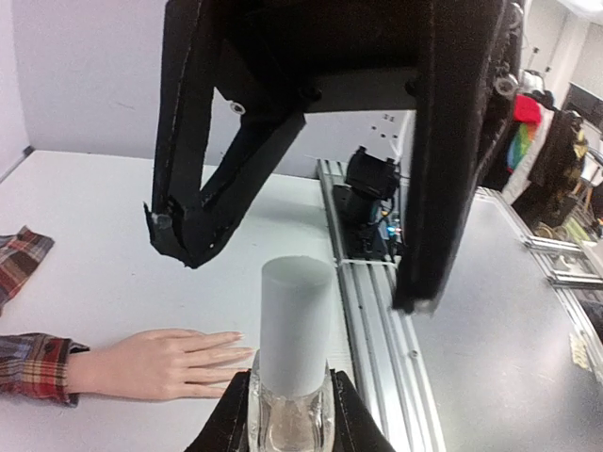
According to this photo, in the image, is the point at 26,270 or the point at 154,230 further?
the point at 26,270

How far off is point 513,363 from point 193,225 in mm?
530

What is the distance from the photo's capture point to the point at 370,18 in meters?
0.08

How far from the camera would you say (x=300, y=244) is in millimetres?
528

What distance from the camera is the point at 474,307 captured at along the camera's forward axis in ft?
1.53

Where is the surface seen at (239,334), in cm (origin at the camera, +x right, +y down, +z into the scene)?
(-6.3, 13.4, 35.7)

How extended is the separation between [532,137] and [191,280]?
4.440 ft

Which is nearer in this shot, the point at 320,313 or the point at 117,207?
the point at 320,313

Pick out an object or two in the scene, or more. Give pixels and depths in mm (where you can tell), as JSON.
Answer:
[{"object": "small clear bottle", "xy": [285, 431]}, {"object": "grey cap", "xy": [295, 325], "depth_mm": 65}]

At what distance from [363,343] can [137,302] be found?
0.984 feet

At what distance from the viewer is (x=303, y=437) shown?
6.2 cm

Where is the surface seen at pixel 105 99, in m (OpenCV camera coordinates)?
(-0.410, -0.264, 0.584)

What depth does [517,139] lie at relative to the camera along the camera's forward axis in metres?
1.11

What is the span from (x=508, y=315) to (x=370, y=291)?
27.2 cm

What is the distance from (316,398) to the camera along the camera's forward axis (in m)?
0.07

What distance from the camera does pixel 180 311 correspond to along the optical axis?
0.39m

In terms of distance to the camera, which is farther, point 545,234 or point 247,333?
point 545,234

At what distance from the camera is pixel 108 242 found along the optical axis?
44.6 centimetres
